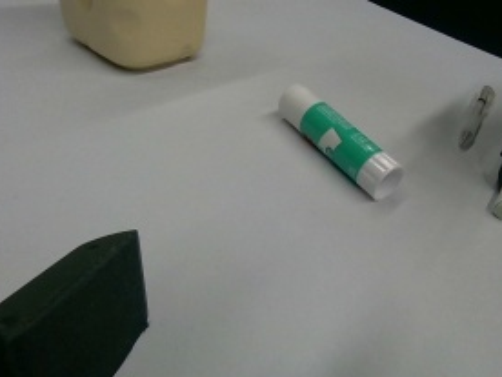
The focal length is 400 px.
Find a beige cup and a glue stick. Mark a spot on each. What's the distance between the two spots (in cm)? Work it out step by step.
Beige cup: at (142, 31), depth ≈ 26.1 cm
Glue stick: at (364, 163), depth ≈ 22.8 cm
Difference across the image ≈ 17.0 cm
Depth difference = 26.1 - 22.8 = 3.3 cm
Straight-line distance = √(difference across the image² + depth difference²) = √(17.0² + 3.3²) = 17.3 cm
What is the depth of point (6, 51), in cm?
26.5
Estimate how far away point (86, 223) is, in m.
0.179
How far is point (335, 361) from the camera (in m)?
0.159
